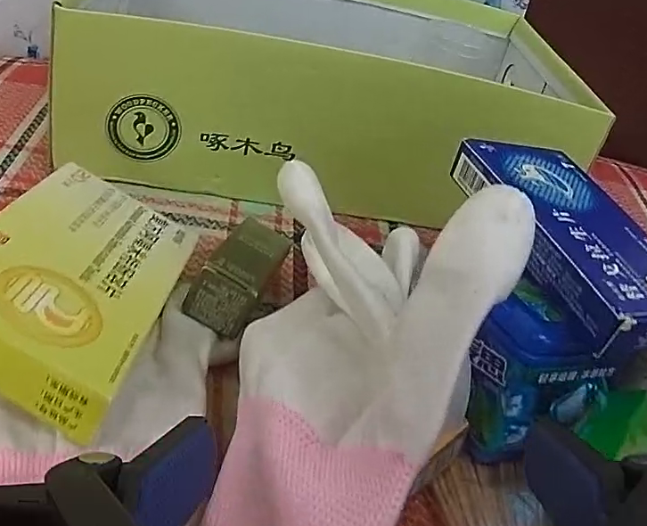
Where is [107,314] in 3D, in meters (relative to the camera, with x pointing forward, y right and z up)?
(0.196, -0.067, -0.016)

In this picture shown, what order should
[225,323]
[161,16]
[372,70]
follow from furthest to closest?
[161,16]
[372,70]
[225,323]

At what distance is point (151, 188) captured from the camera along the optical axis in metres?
0.319

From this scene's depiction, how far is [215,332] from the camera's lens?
23.5 cm

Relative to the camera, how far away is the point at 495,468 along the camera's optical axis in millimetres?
221

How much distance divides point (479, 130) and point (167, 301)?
0.560 feet

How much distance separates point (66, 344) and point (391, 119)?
19.0cm

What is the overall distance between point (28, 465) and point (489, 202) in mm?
144

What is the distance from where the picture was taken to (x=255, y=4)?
412 mm

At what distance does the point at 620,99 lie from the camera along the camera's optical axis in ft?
1.600

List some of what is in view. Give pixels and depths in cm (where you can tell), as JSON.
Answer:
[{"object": "blue packet", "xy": [523, 374], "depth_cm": 20.4}, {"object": "white glove", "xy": [379, 320]}, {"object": "dark-blue carton", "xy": [582, 242], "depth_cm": 21.6}, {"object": "open light-green box", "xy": [324, 107], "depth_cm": 29.9}, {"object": "yellow-green carton", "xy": [48, 306], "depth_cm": 18.3}]

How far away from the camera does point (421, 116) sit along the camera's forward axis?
30.5 cm

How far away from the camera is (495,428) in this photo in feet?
0.695

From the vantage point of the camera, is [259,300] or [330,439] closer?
[330,439]

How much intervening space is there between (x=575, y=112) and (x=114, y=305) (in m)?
0.236

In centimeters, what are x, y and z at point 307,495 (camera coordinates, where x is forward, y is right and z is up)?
(15.1, -0.4, -5.5)

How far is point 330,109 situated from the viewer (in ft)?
0.983

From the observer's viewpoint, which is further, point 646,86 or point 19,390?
point 646,86
